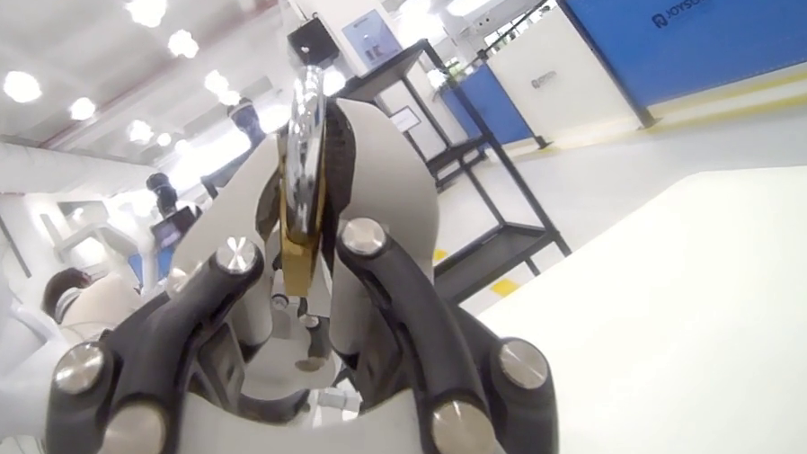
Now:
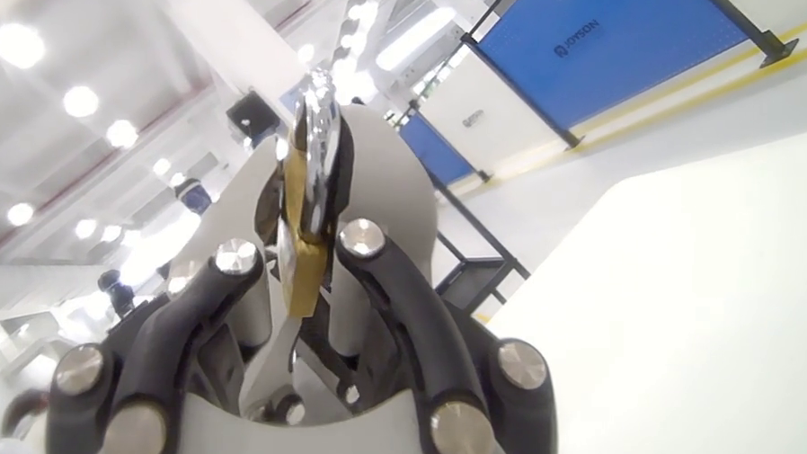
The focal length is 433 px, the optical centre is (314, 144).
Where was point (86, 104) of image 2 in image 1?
[153, 9]
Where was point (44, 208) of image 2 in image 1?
[104, 106]
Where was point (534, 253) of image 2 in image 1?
[580, 231]
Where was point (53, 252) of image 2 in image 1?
[109, 148]
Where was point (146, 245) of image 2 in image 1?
[195, 155]
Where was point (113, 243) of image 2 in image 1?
[165, 147]
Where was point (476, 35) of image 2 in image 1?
out of view
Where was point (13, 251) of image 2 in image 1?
[73, 142]
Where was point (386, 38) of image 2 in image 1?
out of view
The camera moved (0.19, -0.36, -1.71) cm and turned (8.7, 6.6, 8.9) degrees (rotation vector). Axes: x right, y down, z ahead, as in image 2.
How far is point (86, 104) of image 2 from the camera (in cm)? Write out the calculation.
Same point in image 1: (153, 9)
Lens distortion: small
With the camera's turn undone = (153, 9) rotated by (-8.7, -6.6, -8.9) degrees = (85, 104)
Shift in x = 85 - 86 = -1 px, too small to triangulate
Depth by eye ≈ 415.6 cm
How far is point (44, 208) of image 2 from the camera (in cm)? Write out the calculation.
Same point in image 1: (104, 106)
Lens distortion: small
With the camera's turn undone = (104, 106) rotated by (-8.7, -6.6, -8.9) degrees = (39, 211)
Shift in x = 39 - 44 = -5 px, too small to triangulate
Depth by eye ≈ 488.1 cm
